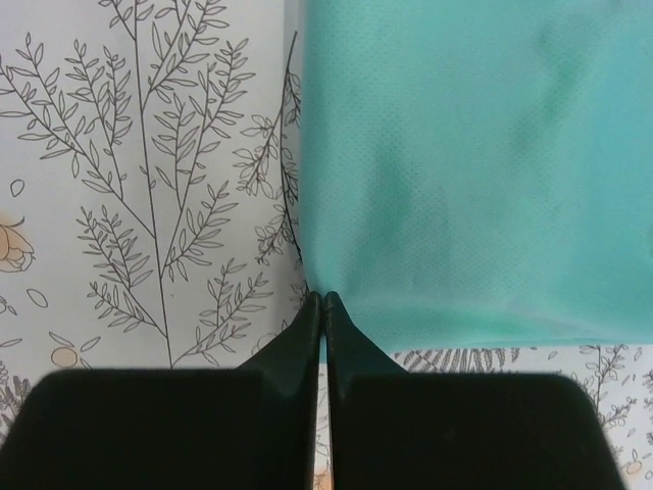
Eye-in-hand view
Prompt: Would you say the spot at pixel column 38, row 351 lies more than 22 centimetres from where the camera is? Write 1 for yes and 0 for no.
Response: 0

